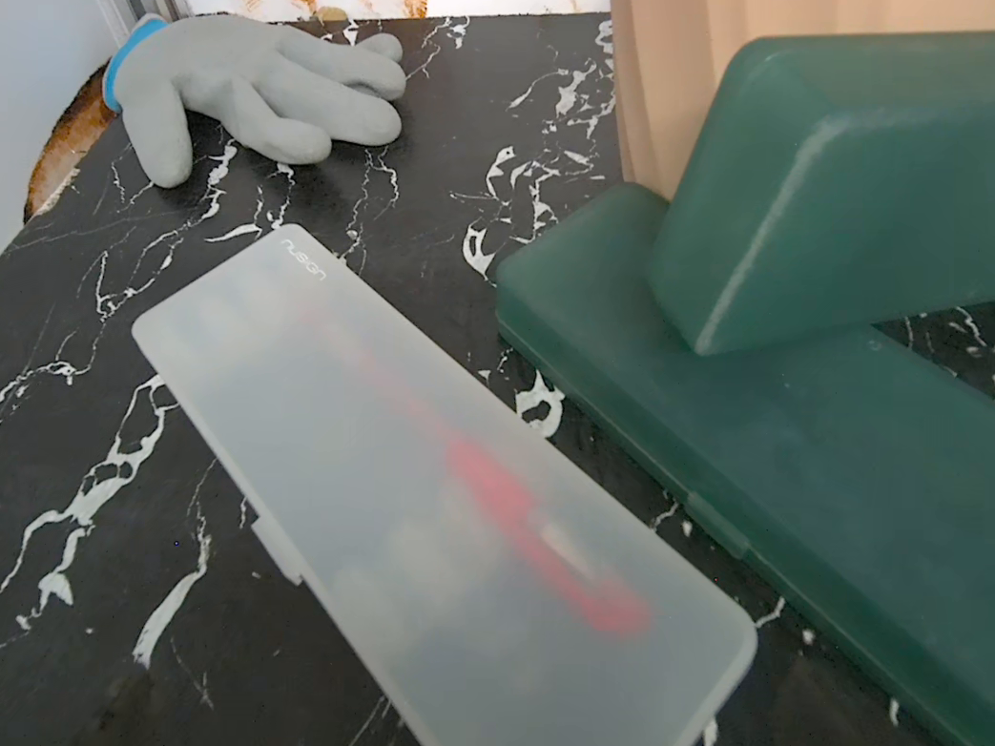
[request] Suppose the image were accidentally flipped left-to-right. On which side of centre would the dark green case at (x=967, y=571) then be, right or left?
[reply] left
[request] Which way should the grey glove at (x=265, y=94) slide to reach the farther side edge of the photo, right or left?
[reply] right
